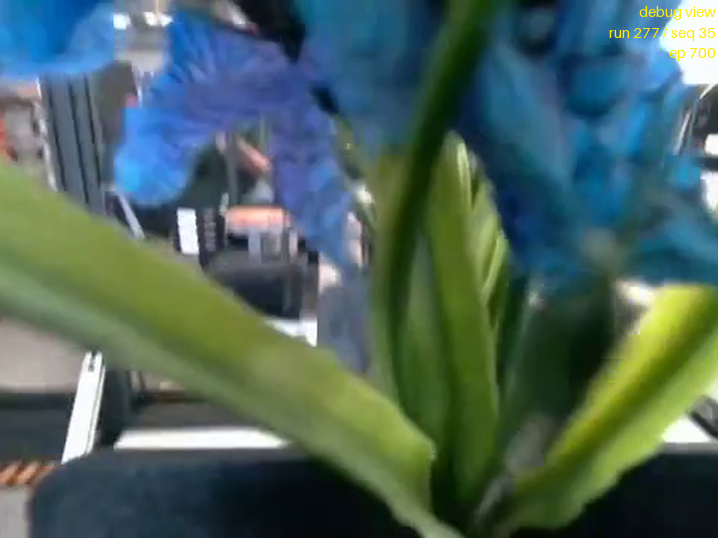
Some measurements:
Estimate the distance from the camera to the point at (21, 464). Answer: Close to 23.0 in.
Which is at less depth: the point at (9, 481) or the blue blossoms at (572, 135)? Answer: The blue blossoms at (572, 135), it seems.
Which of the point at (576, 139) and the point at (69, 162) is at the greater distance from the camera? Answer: The point at (69, 162) is further away.
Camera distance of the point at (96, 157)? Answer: 21.7 in or so.
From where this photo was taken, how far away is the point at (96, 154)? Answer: Depth: 21.7 in.
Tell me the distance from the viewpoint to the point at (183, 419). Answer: It's about 25.0 in away.
